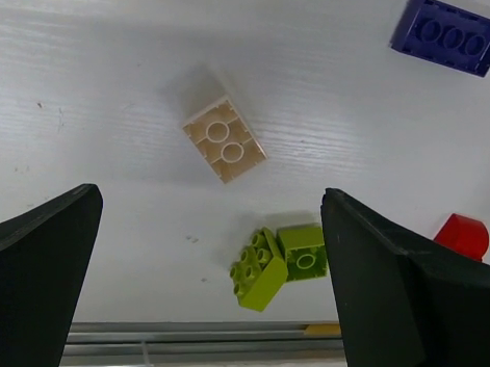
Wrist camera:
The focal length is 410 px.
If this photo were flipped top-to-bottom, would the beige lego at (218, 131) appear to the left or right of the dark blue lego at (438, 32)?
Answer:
left
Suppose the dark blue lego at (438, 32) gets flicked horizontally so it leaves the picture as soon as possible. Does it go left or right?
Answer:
right
